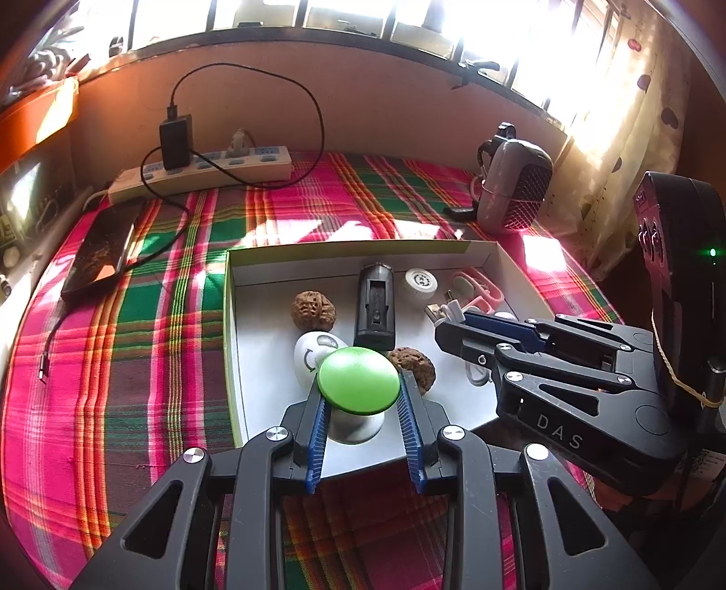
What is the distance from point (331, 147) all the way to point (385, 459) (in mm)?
462

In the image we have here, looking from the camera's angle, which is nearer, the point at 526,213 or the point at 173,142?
the point at 173,142

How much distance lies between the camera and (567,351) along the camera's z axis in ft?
0.424

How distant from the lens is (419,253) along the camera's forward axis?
0.753 ft

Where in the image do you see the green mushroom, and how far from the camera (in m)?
(358, 381), 0.106 m

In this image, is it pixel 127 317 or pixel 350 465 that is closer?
pixel 350 465

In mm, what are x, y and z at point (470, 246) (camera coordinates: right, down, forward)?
(100, -57, 242)

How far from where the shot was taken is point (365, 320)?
0.575 ft

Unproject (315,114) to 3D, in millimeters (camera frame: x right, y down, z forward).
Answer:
(-76, -313, 368)

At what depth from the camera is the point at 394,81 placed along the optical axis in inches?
13.72

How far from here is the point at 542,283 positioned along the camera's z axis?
293mm

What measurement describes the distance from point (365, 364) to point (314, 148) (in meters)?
0.430

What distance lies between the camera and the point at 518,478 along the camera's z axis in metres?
0.061

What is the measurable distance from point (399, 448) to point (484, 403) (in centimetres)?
7.1

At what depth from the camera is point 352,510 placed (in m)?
0.118

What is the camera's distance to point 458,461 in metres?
0.068

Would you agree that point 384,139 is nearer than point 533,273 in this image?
No

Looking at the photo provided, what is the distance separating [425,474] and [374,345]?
107 millimetres
